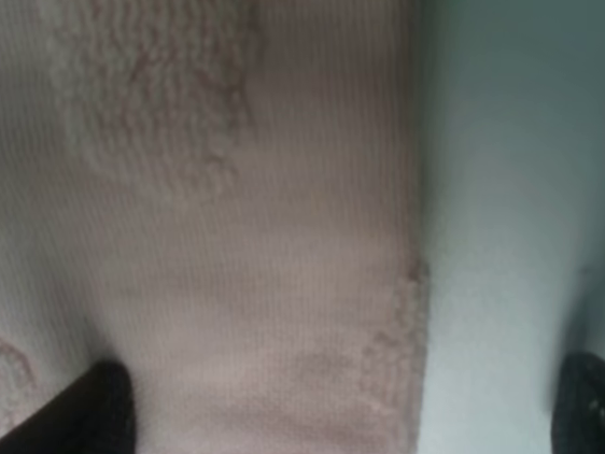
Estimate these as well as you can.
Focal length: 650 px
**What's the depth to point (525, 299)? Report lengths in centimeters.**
It's roughly 10.7 cm from the lens.

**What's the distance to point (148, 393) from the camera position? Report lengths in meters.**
Depth: 0.117 m.

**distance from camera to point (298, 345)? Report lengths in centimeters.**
It's 11.1 cm away.

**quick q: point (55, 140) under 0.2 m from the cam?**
Yes

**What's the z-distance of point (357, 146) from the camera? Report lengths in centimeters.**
Maybe 9.7 cm.

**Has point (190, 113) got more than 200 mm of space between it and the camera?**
No

